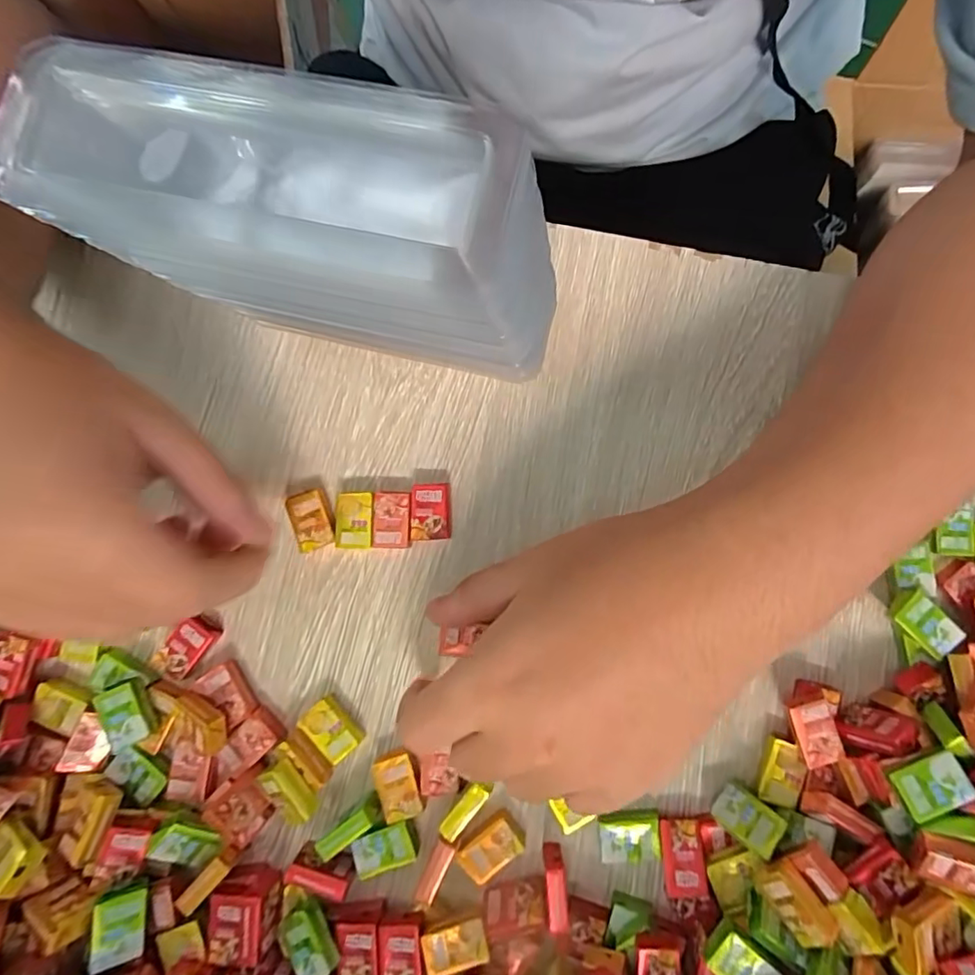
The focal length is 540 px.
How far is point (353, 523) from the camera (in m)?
0.246
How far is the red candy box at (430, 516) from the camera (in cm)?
25.1
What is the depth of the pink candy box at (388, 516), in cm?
25.0
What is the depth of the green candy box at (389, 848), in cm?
23.3
